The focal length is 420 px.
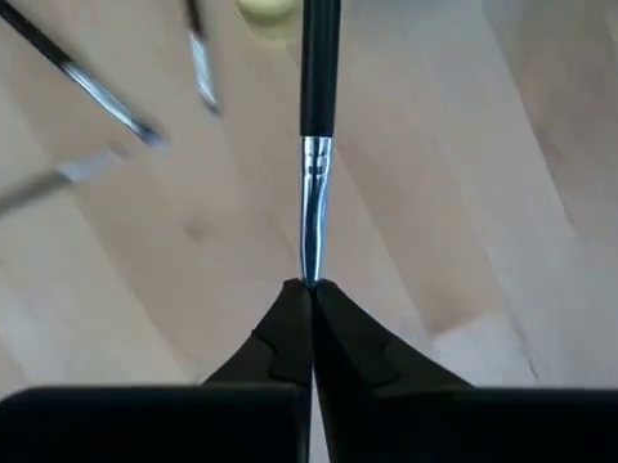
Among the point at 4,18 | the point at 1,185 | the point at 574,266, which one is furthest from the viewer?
the point at 574,266

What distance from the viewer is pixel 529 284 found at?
24.4 cm

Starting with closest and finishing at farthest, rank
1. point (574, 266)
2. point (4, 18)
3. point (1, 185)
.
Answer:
point (4, 18) < point (1, 185) < point (574, 266)

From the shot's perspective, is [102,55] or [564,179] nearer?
[102,55]

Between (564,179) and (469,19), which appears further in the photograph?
(564,179)

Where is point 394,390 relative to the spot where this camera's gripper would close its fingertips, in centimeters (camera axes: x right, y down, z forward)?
(1.1, 0.4, -5.2)

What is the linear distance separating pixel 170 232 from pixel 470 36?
185 millimetres

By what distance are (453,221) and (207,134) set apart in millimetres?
140

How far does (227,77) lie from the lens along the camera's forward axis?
0.692 ft

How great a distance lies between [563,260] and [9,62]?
316 mm

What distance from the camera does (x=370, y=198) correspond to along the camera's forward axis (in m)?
0.229

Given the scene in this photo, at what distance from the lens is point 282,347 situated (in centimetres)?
6.9

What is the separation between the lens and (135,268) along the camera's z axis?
9.20 inches

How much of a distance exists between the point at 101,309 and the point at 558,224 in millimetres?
263

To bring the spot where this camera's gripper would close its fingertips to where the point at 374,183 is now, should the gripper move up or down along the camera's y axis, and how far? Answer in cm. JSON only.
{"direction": "up", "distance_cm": 4.4}

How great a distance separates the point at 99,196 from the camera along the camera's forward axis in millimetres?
223

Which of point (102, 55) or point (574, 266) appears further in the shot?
point (574, 266)

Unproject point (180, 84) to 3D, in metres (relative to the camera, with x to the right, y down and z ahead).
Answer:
(-0.067, -0.076, 0.211)

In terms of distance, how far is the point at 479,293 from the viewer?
24.4cm

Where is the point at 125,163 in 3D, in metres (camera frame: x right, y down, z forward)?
(-0.100, -0.037, 0.219)

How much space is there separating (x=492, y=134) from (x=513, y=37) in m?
0.047

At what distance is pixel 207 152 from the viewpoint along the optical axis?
0.219m

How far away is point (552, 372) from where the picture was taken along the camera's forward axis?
25.8 centimetres

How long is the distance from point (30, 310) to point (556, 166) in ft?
1.012

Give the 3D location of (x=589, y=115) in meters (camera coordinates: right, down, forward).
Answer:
(0.141, -0.059, 0.222)

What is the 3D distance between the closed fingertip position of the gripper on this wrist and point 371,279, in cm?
13.5

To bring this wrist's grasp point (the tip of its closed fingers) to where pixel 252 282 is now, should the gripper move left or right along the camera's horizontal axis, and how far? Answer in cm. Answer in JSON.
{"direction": "left", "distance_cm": 3.3}
